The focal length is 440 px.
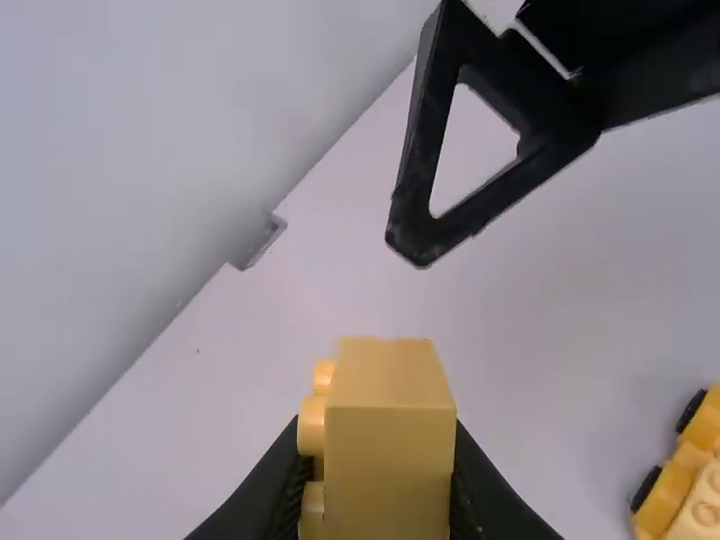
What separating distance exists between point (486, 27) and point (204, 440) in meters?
0.33

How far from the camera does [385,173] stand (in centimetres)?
42.5

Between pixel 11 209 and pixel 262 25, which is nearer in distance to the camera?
pixel 11 209

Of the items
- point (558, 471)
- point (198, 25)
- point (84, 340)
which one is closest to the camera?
point (558, 471)

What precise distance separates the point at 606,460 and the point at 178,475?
0.951 feet

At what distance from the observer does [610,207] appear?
0.32 m

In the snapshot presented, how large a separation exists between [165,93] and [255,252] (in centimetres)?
15.6

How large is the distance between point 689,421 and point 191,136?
40.8 centimetres

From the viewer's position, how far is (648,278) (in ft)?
0.93

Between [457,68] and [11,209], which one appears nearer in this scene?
[457,68]

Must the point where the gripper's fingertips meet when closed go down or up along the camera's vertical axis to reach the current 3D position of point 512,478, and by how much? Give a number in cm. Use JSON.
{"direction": "down", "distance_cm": 8.3}

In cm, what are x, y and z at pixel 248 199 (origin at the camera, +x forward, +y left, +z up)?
(45.0, 12.4, 7.6)

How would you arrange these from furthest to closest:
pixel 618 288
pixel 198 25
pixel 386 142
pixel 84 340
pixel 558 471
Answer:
pixel 386 142 > pixel 84 340 > pixel 198 25 > pixel 618 288 > pixel 558 471

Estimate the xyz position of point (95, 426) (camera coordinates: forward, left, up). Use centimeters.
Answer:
(37.8, 23.9, -13.3)

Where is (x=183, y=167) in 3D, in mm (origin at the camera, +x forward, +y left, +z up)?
(389, 165, 95)

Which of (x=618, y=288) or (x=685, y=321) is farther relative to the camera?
(x=618, y=288)

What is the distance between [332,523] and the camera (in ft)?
0.18

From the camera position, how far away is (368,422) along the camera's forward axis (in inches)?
2.42

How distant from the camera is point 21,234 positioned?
0.32m

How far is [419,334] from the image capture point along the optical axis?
0.32 meters

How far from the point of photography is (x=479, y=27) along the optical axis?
0.13 meters

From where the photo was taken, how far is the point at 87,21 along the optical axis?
0.987 ft

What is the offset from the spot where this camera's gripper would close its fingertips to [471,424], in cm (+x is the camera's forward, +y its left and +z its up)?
(18.0, -6.4, -6.0)

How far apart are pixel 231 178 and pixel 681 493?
0.41 meters

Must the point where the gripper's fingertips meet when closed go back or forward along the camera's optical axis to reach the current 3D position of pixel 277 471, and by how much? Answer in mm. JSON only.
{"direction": "back", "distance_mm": 32}

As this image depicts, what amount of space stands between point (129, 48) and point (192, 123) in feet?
0.23

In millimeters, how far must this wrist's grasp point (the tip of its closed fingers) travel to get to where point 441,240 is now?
57
